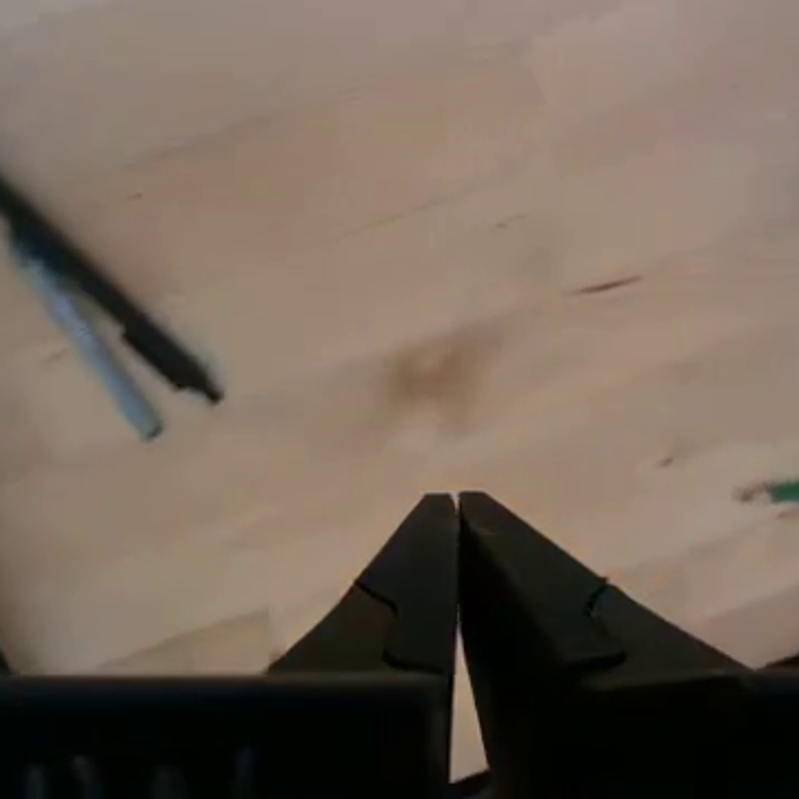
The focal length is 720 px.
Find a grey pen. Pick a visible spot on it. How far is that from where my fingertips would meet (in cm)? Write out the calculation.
Where the fingertips would meet: at (448, 532), depth ≈ 11.0 cm
Grey pen: at (67, 311), depth ≈ 25.4 cm
Forward = object depth - fingertip depth = 25.4 - 11.0 = 14.4 cm
Right of the fingertips ≈ -12.2 cm
Down from the fingertips ≈ -5.3 cm
Distance = √(forward² + right² + down²) = √(14.4² + (-12.2)² + (-5.3)²) = 19.6 cm
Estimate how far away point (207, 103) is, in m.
0.240
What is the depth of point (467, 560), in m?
0.087
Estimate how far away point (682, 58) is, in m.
0.260
